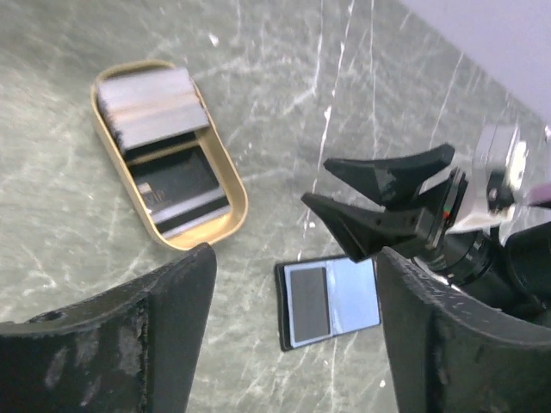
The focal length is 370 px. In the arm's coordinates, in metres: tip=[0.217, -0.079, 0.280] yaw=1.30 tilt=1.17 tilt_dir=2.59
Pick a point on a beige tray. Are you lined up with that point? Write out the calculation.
Beige tray: pixel (213, 230)
Where the gripper would land if lowered vertically: (154, 269)
Gap right in the image ~ 0.057 m
Gap up in the image ~ 0.045 m
Image right, in the arm's axes = (cos(yaw), sin(yaw)) = (cos(1.30), sin(1.30)) = (0.267, 0.964)
Image up, in the arm's axes = (-sin(yaw), cos(yaw)) = (-0.964, 0.267)
Move = gap right * image right + gap up * image up = 0.057 * (0.267, 0.964) + 0.045 * (-0.964, 0.267) = (-0.028, 0.067) m
Goal = tip + move = (0.217, -0.079) + (-0.028, 0.067) = (0.189, -0.012) m
Distance to move = sqrt((-0.028)**2 + 0.067**2) = 0.073 m
Lined up (within 0.02 m)? 0.073 >= 0.02, so no
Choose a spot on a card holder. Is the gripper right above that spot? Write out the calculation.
Card holder: pixel (152, 120)
Where the gripper would land if lowered vertically: (154, 269)
Gap right in the image ~ -0.026 m
Gap up in the image ~ 0.133 m
Image right, in the arm's axes = (cos(yaw), sin(yaw)) = (cos(1.30), sin(1.30)) = (0.267, 0.964)
Image up, in the arm's axes = (-sin(yaw), cos(yaw)) = (-0.964, 0.267)
Move = gap right * image right + gap up * image up = -0.026 * (0.267, 0.964) + 0.133 * (-0.964, 0.267) = (-0.135, 0.010) m
Goal = tip + move = (0.217, -0.079) + (-0.135, 0.010) = (0.082, -0.069) m
Distance to move = sqrt((-0.135)**2 + 0.010**2) = 0.135 m
Lined up (within 0.02 m)? 0.135 >= 0.02, so no
